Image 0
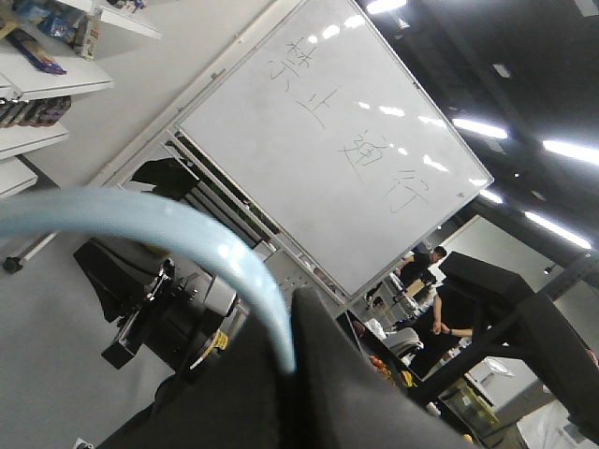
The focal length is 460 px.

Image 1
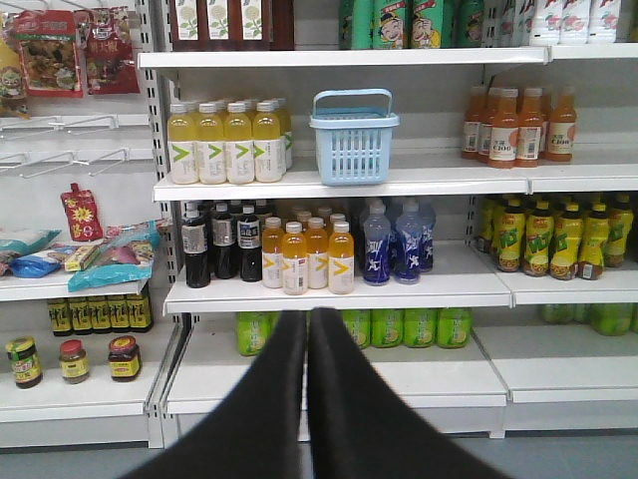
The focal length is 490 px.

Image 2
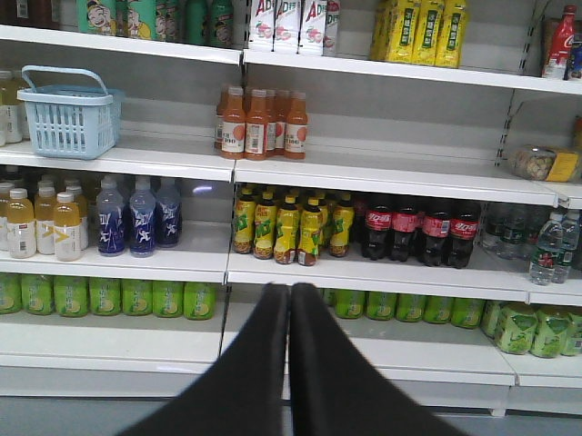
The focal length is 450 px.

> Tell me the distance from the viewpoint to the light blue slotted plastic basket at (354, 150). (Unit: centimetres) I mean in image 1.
109 cm
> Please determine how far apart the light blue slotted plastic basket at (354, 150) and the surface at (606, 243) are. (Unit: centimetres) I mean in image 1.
80 cm
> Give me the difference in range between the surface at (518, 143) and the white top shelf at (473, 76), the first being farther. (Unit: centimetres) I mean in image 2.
41 cm
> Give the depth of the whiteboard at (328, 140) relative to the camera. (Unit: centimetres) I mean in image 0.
202 cm
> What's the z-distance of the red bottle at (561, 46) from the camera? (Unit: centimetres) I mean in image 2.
116 cm
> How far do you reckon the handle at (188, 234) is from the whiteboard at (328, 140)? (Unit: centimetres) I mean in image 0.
197 cm
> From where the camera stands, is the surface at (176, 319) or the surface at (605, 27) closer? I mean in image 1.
the surface at (605, 27)
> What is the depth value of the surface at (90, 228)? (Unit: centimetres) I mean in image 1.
149 cm
